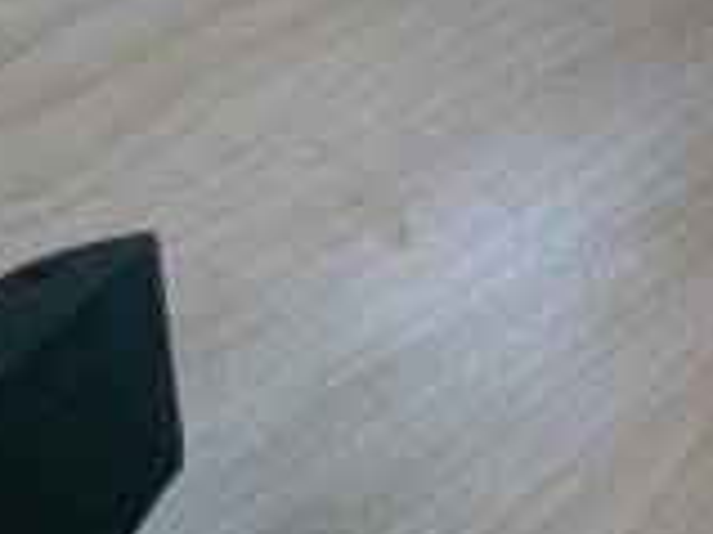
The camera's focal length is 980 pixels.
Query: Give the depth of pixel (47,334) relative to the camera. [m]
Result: 0.073 m
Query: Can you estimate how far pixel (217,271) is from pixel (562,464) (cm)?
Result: 5.3 cm
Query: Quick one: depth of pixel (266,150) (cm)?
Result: 15.2 cm
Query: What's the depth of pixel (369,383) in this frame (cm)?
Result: 12.9 cm
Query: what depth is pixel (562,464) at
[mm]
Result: 123 mm
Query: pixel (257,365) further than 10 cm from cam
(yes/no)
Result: yes
